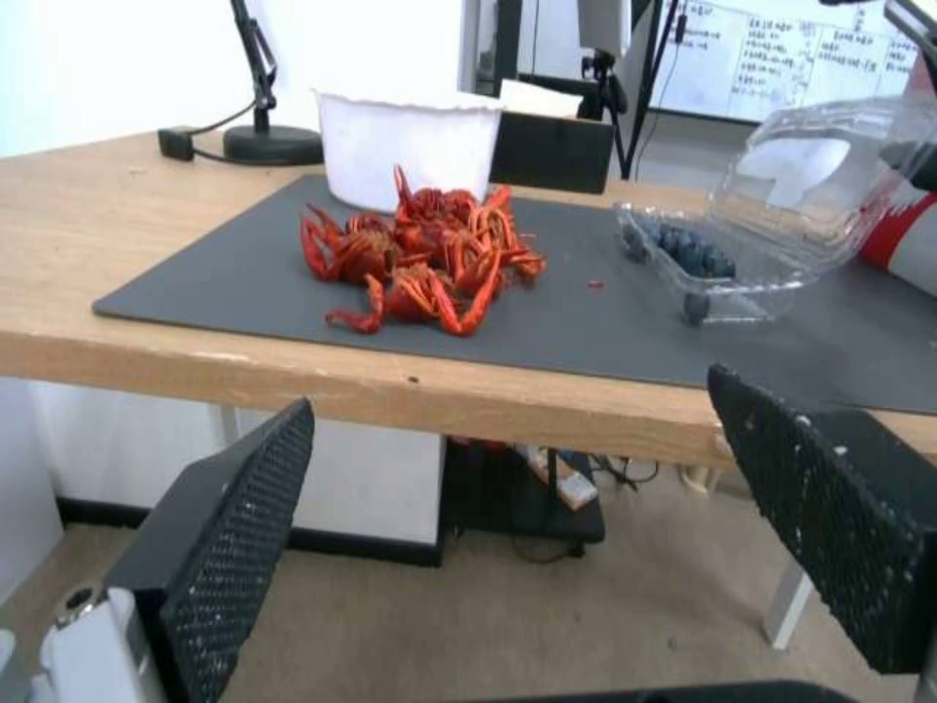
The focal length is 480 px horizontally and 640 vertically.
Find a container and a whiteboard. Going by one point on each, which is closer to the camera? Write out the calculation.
Container: at (440, 135), depth ≈ 47.7 cm
Whiteboard: at (753, 57), depth ≈ 227.4 cm
Depths: 47.7 < 227.4
Closer: container
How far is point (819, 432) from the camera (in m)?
0.09
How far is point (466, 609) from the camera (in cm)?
111.0
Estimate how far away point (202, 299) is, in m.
0.31
